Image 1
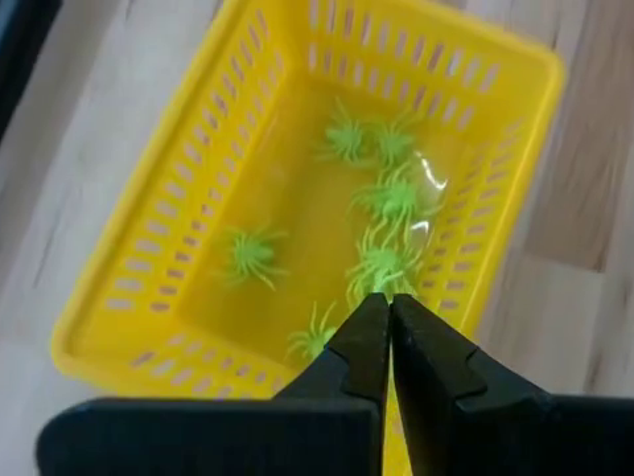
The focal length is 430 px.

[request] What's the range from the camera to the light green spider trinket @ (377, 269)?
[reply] 17.4 centimeters, roughly.
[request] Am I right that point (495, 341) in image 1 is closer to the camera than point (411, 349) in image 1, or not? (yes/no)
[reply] No
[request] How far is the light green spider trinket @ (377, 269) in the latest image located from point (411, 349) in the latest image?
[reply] About 9.7 centimeters, straight-line.
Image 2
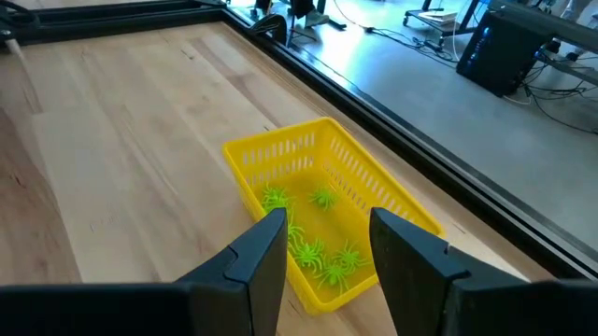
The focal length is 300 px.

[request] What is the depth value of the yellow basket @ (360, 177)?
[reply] Approximately 27.4 centimeters.
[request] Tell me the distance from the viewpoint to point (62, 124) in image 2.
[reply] Looks like 31.9 centimeters.
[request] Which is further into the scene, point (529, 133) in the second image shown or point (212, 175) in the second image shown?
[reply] Point (529, 133) in the second image shown is further.
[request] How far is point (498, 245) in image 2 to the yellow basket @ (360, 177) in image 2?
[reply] They're about 15.1 centimeters apart.
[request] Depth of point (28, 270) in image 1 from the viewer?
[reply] Somewhere near 19.2 centimeters.
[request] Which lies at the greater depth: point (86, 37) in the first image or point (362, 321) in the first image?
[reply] Point (86, 37) in the first image is further away.
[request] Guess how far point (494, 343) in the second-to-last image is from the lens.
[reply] Maybe 17.8 centimeters.
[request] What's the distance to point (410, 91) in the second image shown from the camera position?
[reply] Somewhere near 234.6 centimeters.
